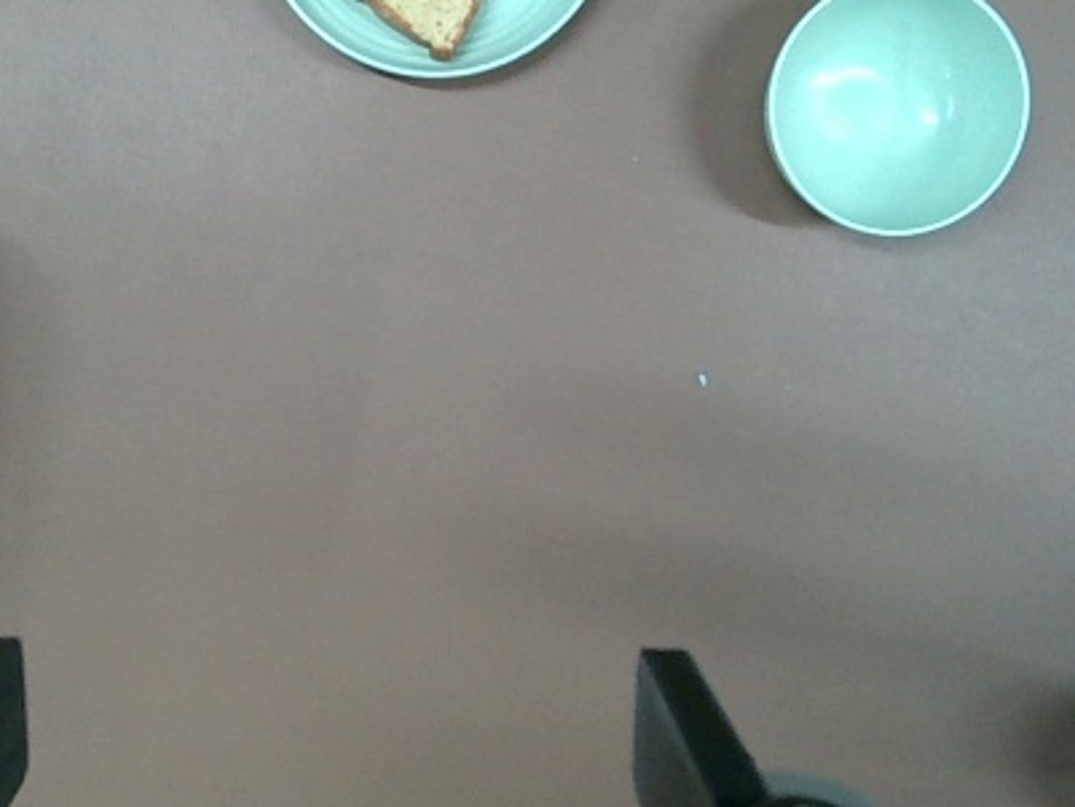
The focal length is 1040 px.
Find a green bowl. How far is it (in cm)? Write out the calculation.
Pixel: (899, 105)
Edges: (768, 104), (1028, 104)
Size in the image = 1028 - 768 = 260 px
Real size ~ 13.0 cm
Depth = focal length * real size / size in the image = 1040 * 13.0 / 260 = 52.0 cm
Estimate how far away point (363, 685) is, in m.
0.624
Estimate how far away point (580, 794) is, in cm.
62.5
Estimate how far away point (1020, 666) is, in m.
0.612
